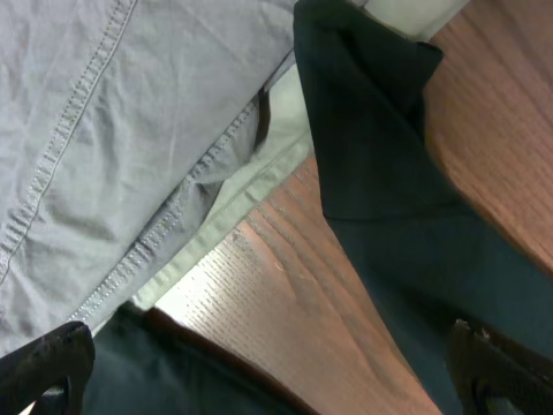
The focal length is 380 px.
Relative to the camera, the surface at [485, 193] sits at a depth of 24.2 centimeters.
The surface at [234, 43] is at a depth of 20.5 centimeters.
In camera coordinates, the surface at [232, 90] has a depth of 20.7 centimeters.
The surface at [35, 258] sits 23.4 centimeters from the camera.
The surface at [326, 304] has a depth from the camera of 25.6 centimeters.
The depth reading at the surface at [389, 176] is 23.6 centimeters.
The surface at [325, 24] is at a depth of 20.7 centimeters.
